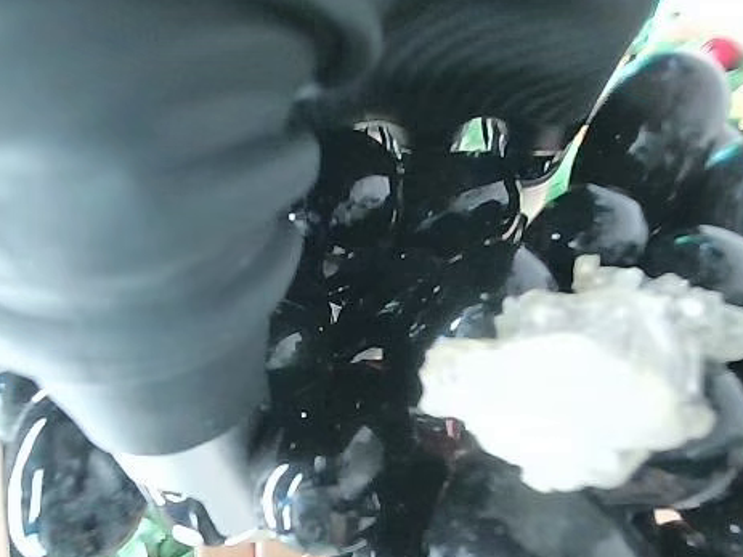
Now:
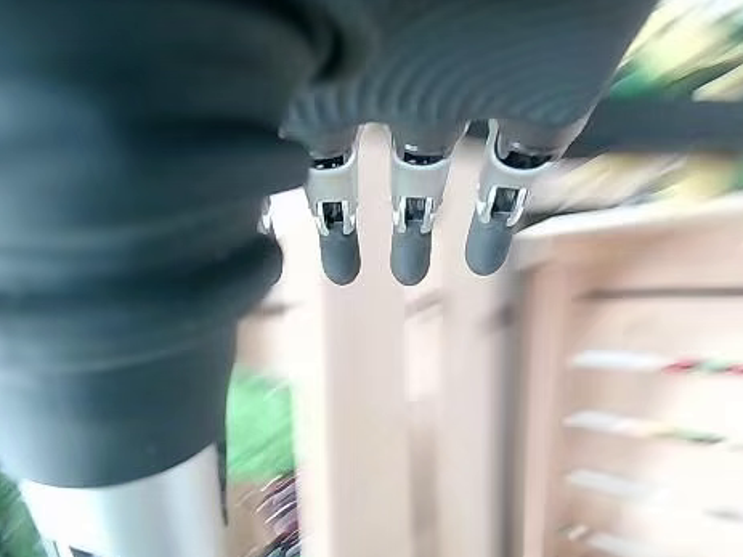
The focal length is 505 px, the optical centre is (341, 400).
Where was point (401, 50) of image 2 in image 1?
on the gripper
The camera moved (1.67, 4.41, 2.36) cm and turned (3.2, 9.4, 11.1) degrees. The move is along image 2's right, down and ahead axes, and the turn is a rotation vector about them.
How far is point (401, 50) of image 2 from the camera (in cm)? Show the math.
Same point in image 1: it moves with the camera, so can't triangulate
Depth ~ 6.2 cm
